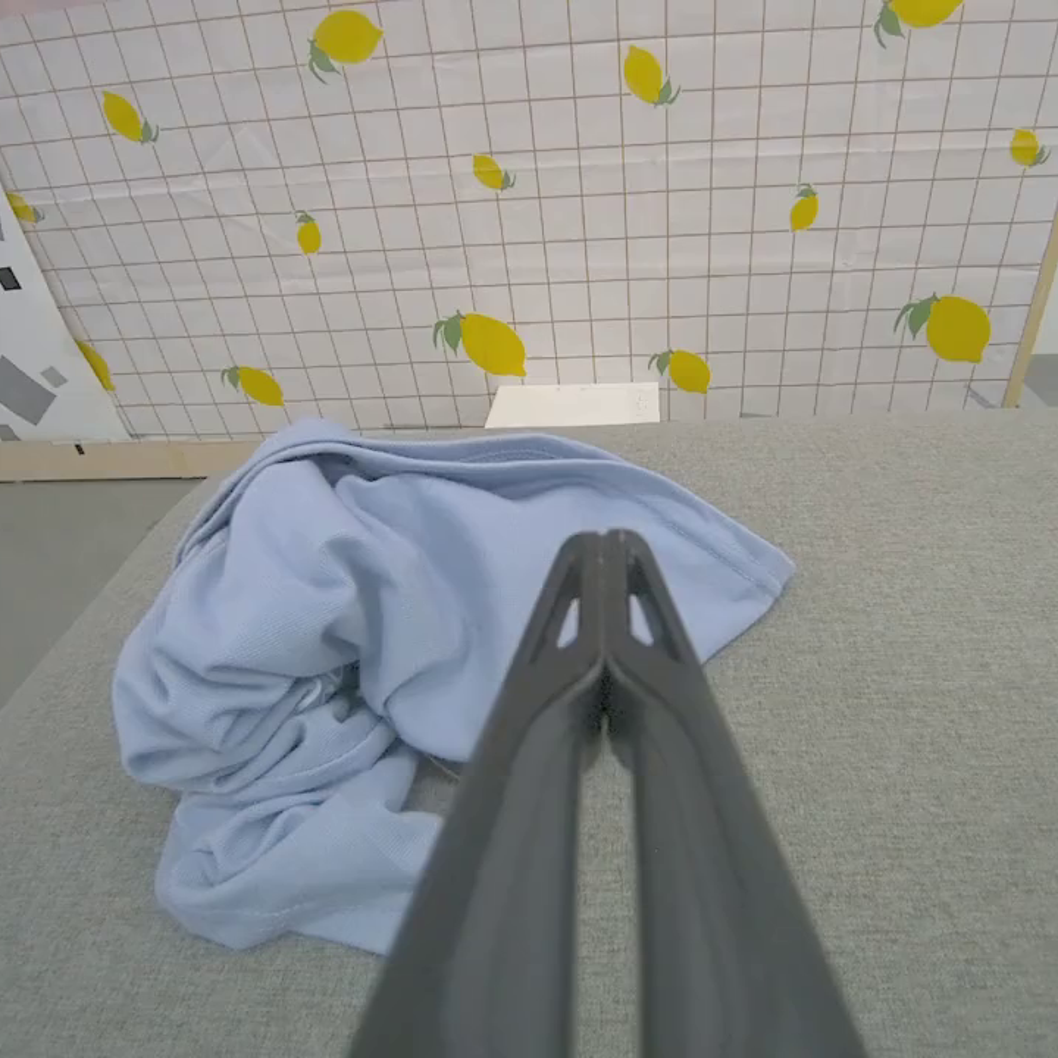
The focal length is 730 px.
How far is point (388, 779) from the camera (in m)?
0.232
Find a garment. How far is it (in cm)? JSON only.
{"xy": [319, 648], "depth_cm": 22.2}
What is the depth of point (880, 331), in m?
0.855
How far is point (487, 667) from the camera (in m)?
0.243
